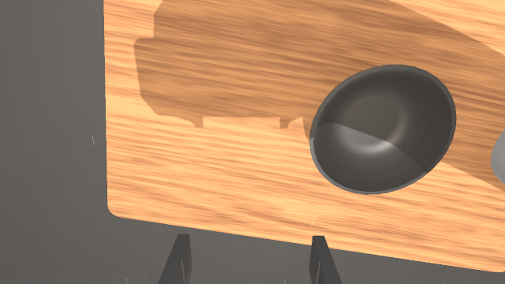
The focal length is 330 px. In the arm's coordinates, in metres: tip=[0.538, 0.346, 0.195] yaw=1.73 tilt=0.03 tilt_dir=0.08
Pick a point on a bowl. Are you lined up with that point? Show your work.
Bowl: at (383, 129)
Going straight down, the gripper lands at: (252, 134)
Error right in the image ≈ 0.107 m
Error up in the image ≈ 0.008 m
Image right, in the arm's axes = (cos(yaw), sin(yaw)) = (cos(1.73), sin(1.73)) = (-0.159, 0.987)
Image up, in the arm's axes = (-sin(yaw), cos(yaw)) = (-0.987, -0.159)
Move = error right × image right + error up × image up = 0.107 × (-0.159, 0.987) + 0.008 × (-0.987, -0.159) = (-0.025, 0.104) m
New position = tip + move = (0.538, 0.346) + (-0.025, 0.104) = (0.513, 0.450) m
Length of the move = √((-0.025)² + 0.104²) = 0.107 m
Lined up (within 0.02 m)? 0.107 ≥ 0.02, so no
